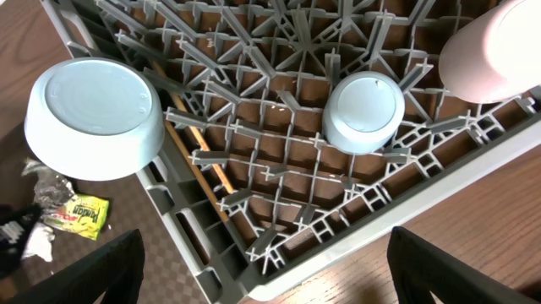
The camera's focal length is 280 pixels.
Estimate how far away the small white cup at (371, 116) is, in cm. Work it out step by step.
True size ~ 5.8 cm
Edge pixels: (329, 96), (396, 129)
Size in pixels = sqrt((396 - 329)**2 + (129 - 96)**2) = 75 px
Distance = focal length * true size / size in pixels = 280 * 5.8 / 75 = 21.7 cm
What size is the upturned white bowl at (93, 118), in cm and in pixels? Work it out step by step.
True size ~ 11.3 cm
Edge pixels: (94, 57), (94, 181)
Size in pixels = 181 - 57 = 124 px
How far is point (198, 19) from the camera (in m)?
0.36
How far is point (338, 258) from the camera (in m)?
0.29
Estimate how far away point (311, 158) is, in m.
0.32
